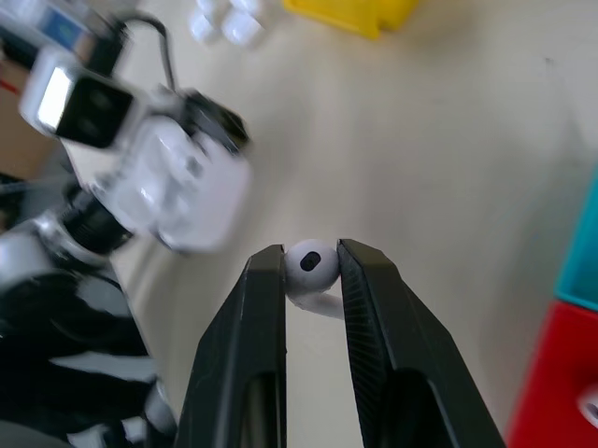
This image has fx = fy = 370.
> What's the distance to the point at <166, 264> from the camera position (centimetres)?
~38.0 centimetres
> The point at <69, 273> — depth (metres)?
~0.322 metres
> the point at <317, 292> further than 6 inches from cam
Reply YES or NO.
NO
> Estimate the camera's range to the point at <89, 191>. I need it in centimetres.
~30.1 centimetres
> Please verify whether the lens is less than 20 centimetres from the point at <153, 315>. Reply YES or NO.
NO
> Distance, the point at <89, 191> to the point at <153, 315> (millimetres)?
~138 millimetres
